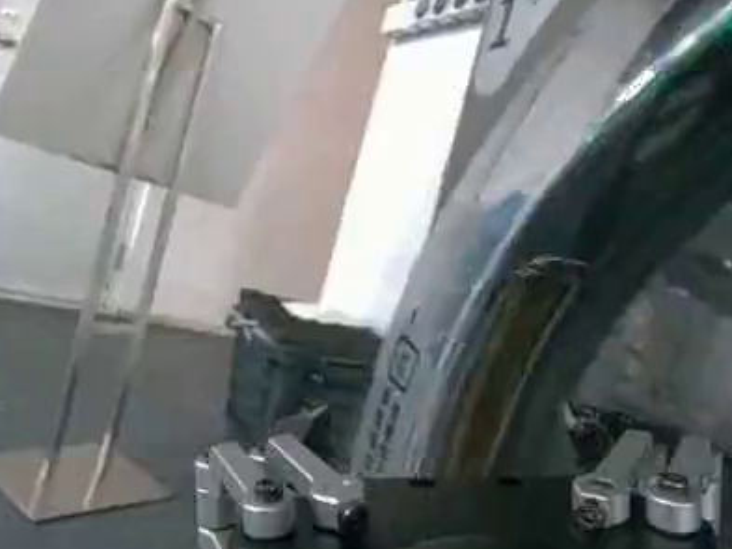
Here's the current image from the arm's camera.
Looking at this photo, is the spot at pixel (293, 23) or the spot at pixel (36, 529) farther from where the picture was taken? Answer in a sentence.
=> The spot at pixel (293, 23) sits farther back.
The spot at pixel (40, 118) vs the spot at pixel (274, 19): is the first one farther from the camera? Reply YES or NO.
=> NO
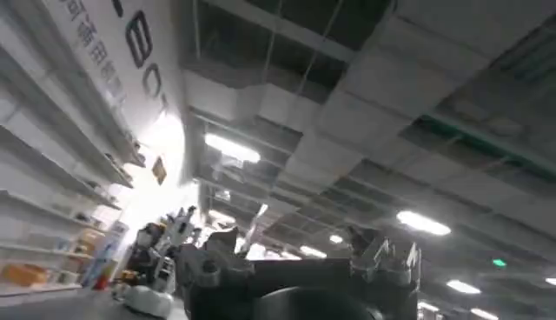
Looking at this photo, is the spot at pixel (175, 19) or the spot at pixel (18, 72) farther from where the picture was taken? Answer in a sentence.
=> The spot at pixel (175, 19) sits farther back.
The spot at pixel (99, 13) vs the spot at pixel (181, 60): is the first one farther from the camera? Reply YES or NO.
=> NO
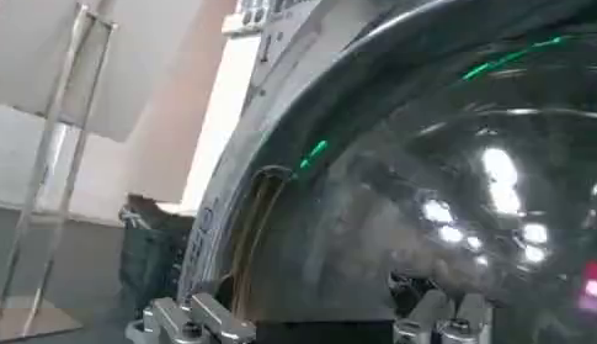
Looking at this photo, is the spot at pixel (58, 332) or the spot at pixel (449, 4) farther from where the picture was taken? Answer in a sentence.
=> The spot at pixel (58, 332) sits farther back.
The spot at pixel (38, 52) vs the spot at pixel (169, 58): is the first one farther from the camera? Reply YES or NO.
=> NO
